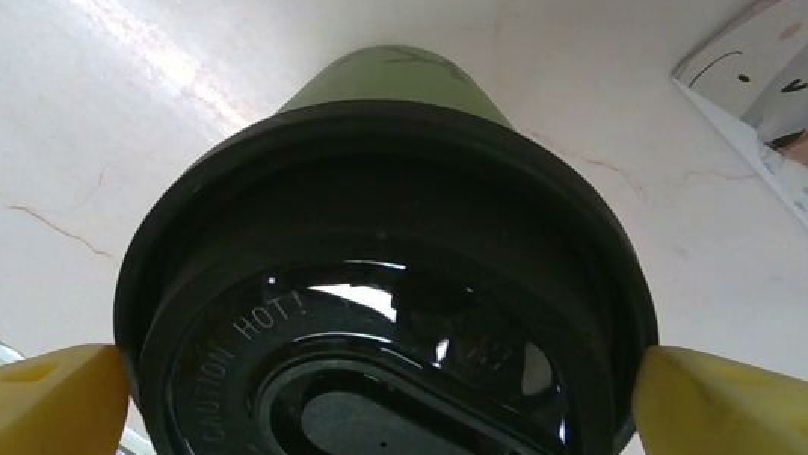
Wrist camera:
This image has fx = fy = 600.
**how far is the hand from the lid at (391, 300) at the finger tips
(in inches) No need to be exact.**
~1 inch

